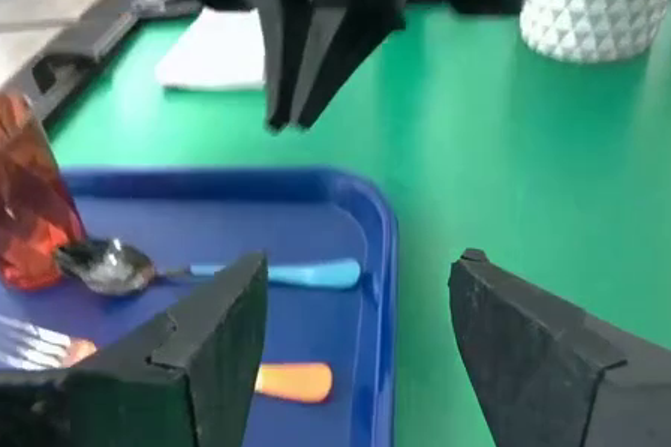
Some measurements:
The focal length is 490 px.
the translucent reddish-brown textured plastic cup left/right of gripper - Left
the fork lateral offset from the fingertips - Left by 20.3 centimeters
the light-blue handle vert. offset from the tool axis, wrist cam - Down by 11.3 centimeters
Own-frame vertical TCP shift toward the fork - Down
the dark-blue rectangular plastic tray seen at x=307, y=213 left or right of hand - Left
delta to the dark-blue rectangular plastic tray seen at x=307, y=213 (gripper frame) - Left by 1.6 centimeters / down by 9.6 centimeters / forward by 25.7 centimeters
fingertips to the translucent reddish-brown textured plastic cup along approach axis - 19.4 centimeters
